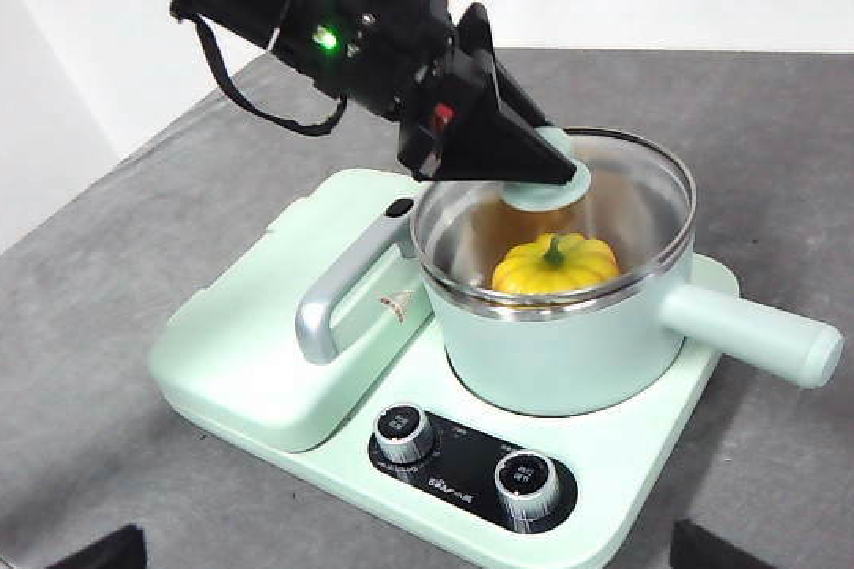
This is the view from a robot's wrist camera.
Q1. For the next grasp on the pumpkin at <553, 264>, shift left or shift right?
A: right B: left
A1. A: right

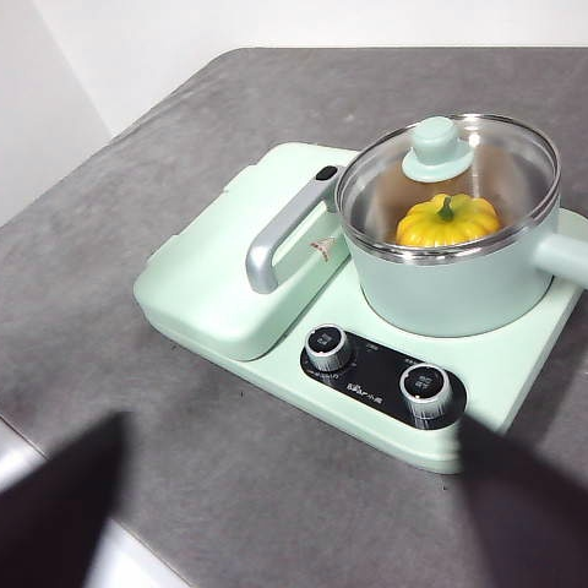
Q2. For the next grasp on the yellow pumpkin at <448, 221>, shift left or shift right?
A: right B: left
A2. A: right

